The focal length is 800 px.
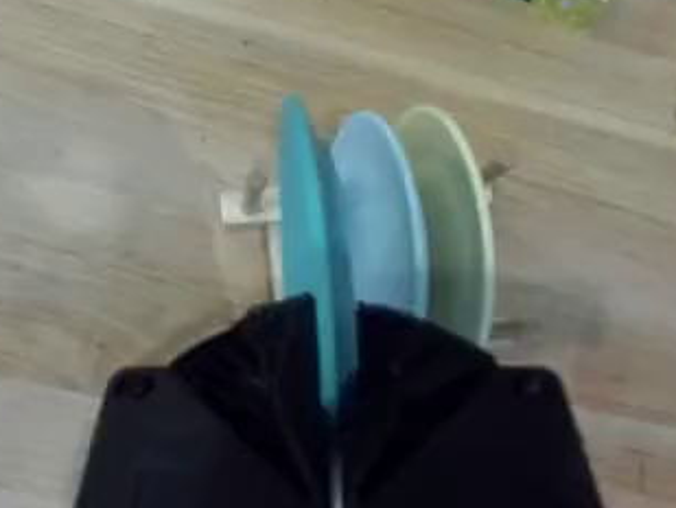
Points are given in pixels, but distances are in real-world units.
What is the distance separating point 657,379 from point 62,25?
1.080ft

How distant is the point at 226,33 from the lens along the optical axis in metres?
0.382

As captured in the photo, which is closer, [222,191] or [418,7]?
[222,191]

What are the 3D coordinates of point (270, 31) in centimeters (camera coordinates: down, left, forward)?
(-10.7, 3.3, 38.6)

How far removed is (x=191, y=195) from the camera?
36.9 centimetres

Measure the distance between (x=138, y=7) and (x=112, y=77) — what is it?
37 millimetres

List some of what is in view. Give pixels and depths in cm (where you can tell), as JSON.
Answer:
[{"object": "pale blue plate", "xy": [377, 209]}, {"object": "cream-yellow plate", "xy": [449, 198], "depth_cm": 28.0}, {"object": "teal plate", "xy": [307, 233]}]

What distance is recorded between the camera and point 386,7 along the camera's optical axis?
1.300 feet

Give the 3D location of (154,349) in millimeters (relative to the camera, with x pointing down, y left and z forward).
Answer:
(43, 82, 357)

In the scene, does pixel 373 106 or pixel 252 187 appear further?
pixel 373 106

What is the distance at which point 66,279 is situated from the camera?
35.6 cm

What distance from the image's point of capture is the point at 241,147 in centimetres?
37.6

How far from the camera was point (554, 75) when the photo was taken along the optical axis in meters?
0.404

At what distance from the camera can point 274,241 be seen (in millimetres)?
364

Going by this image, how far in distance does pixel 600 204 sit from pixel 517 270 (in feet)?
0.181

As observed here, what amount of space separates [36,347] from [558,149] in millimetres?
264

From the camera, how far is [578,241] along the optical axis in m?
0.393
